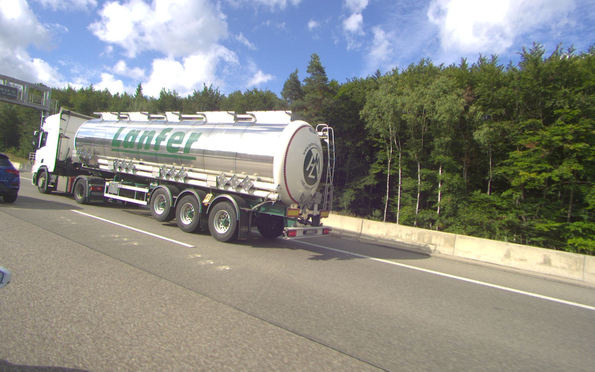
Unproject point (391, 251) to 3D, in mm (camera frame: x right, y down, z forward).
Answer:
(3230, 1920, 10612)

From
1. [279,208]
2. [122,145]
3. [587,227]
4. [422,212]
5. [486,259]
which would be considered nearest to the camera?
[279,208]

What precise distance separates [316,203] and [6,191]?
28.2 ft

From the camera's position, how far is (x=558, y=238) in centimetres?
2615

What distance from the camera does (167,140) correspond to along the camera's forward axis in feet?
32.1

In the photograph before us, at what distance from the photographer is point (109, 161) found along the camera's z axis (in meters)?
11.3

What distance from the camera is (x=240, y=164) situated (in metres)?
8.14

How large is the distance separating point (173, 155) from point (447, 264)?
29.9 ft

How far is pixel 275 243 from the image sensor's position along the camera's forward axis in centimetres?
892

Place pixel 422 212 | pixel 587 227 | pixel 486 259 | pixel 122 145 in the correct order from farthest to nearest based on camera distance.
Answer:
pixel 422 212, pixel 587 227, pixel 122 145, pixel 486 259

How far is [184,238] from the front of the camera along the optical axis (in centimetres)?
784

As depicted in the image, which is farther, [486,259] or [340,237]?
[486,259]

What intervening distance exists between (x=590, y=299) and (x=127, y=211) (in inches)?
567

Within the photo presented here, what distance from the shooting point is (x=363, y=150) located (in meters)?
37.8

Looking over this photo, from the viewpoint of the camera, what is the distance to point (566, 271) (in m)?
9.38

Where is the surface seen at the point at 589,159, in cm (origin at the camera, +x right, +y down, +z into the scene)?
(2179, -252, 2290)

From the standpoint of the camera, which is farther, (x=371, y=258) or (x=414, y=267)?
(x=371, y=258)

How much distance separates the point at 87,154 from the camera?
12.1 meters

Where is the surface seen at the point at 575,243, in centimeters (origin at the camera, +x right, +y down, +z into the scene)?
(2296, 392, 2543)

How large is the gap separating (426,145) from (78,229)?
30.8 meters

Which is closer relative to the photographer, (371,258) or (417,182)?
(371,258)

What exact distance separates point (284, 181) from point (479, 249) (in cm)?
753

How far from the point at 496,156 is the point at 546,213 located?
637cm
